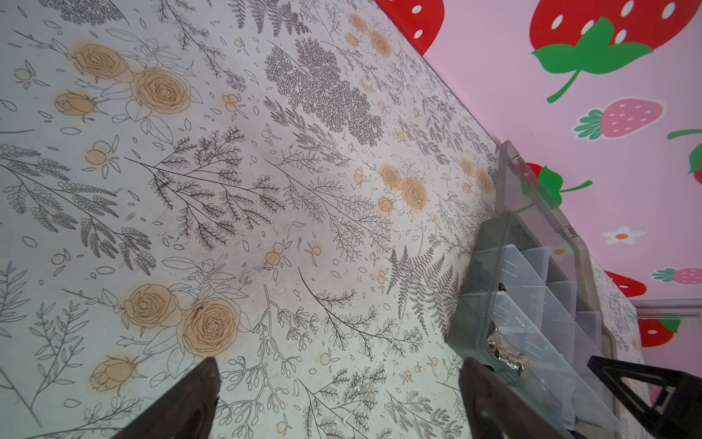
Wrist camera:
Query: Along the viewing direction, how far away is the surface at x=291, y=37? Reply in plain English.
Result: The image puts the surface at x=291, y=37 at a depth of 11.3 inches.
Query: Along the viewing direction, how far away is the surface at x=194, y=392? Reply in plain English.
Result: The image puts the surface at x=194, y=392 at a depth of 3.0 inches.
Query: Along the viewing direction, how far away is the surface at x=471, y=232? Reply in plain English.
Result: The image puts the surface at x=471, y=232 at a depth of 14.4 inches.
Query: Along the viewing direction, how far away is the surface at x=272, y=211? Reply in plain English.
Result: The image puts the surface at x=272, y=211 at a depth of 8.9 inches.
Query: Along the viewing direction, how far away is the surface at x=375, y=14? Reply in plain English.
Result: The image puts the surface at x=375, y=14 at a depth of 14.9 inches.
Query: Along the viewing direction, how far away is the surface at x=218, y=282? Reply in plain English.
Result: The image puts the surface at x=218, y=282 at a depth of 7.5 inches.
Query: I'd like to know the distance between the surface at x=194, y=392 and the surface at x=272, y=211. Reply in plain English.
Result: distance from the surface at x=194, y=392 to the surface at x=272, y=211 is roughly 6.4 inches
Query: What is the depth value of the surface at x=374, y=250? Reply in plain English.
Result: Along the camera's viewing axis, the surface at x=374, y=250 is 10.7 inches out.
